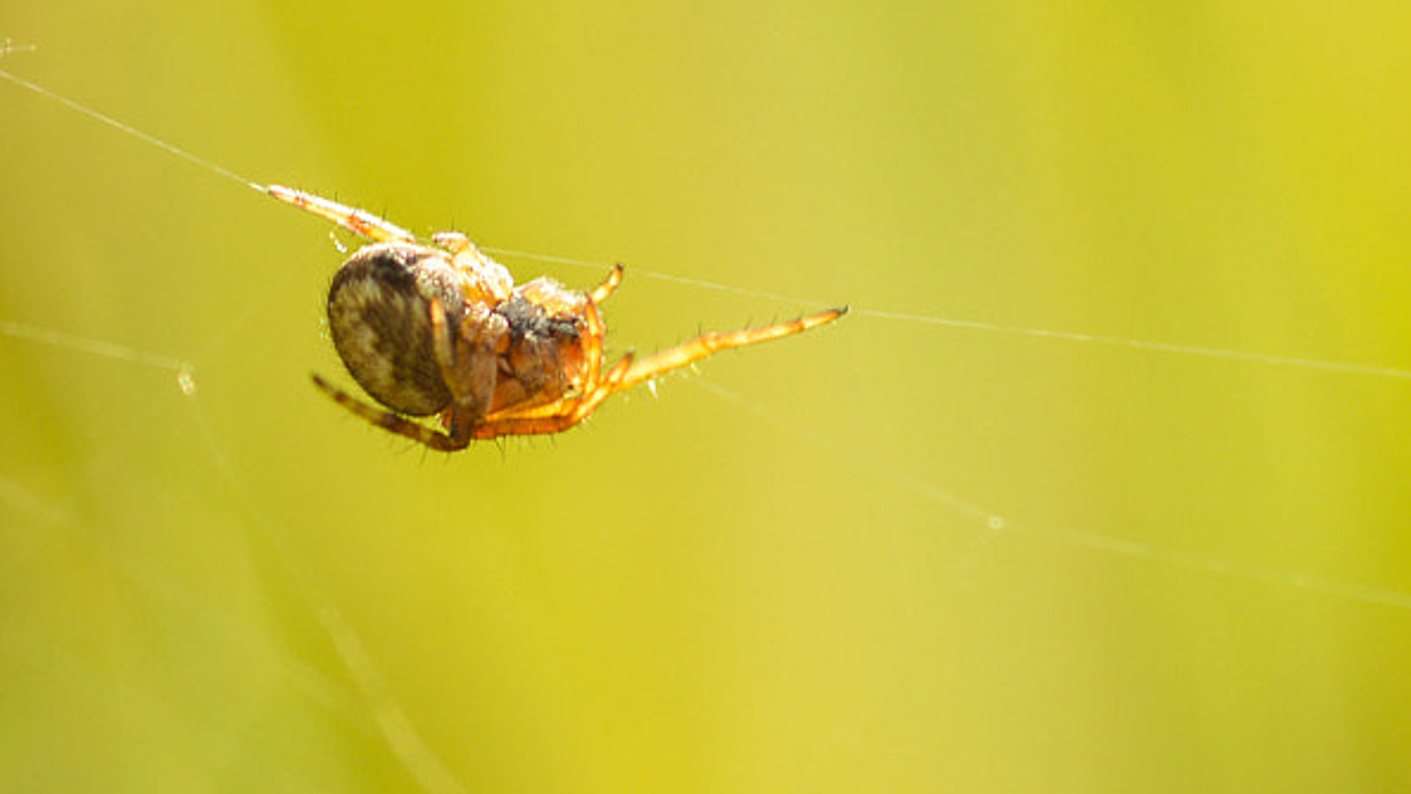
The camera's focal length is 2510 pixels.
### How far does the spider at x=483, y=334 extend at its longest?
0.010 m.

### What distance separates the spider at x=483, y=334 from the camera?
0.048 m.

